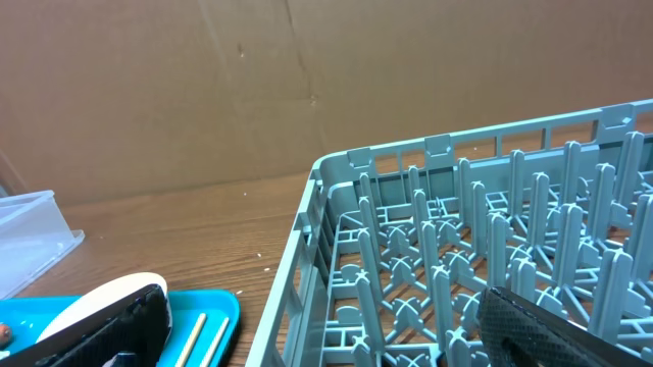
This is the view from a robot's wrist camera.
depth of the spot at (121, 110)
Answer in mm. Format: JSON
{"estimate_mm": 660}

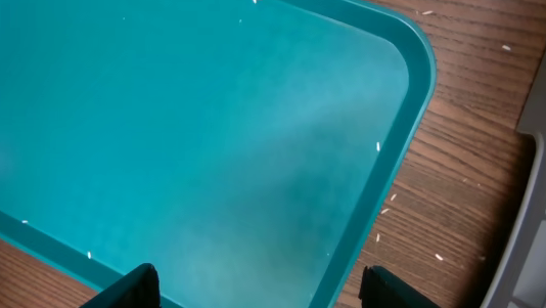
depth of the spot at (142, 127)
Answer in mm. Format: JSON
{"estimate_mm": 285}

